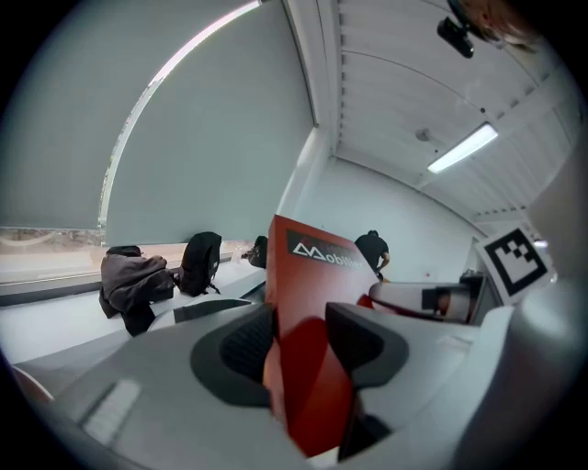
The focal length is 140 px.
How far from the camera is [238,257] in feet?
4.49

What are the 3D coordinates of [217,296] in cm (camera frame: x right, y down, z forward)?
(-46.9, 35.8, 70.2)

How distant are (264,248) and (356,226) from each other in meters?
1.88

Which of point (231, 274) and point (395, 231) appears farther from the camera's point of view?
point (395, 231)

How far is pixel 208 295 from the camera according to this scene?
67.3 centimetres

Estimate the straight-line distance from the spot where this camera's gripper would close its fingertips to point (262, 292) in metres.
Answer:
1.85

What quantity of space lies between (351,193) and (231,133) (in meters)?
2.47

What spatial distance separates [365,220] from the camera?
257.1 centimetres

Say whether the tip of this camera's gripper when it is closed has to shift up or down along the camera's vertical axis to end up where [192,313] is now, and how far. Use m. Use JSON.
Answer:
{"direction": "down", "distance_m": 0.321}

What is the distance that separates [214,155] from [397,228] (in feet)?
10.00

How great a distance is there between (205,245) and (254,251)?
862 millimetres

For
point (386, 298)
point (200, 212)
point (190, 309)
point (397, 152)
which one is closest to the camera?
point (386, 298)

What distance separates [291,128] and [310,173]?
2.302 feet

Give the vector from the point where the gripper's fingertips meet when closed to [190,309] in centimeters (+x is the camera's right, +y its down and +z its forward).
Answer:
(-51.6, 30.4, 40.3)

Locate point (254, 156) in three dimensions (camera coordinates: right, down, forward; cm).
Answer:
(-35.4, -63.8, 100.8)

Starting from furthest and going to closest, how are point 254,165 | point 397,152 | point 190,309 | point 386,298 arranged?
1. point 397,152
2. point 254,165
3. point 190,309
4. point 386,298

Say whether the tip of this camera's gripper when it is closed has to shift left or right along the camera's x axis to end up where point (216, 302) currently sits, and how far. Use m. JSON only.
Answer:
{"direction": "left", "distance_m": 0.455}

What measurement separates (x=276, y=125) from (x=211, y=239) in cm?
110.7

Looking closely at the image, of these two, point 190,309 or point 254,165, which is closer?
point 190,309

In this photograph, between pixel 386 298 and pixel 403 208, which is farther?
pixel 403 208

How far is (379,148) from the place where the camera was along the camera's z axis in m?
2.06

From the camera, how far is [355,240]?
2.60 metres

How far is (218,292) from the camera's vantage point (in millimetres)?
891

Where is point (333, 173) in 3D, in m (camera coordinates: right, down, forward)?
(0.765, -1.290, 2.733)

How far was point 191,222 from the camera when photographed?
72.7 cm

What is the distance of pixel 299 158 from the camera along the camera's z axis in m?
1.85

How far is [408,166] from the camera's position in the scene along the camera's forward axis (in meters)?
2.09
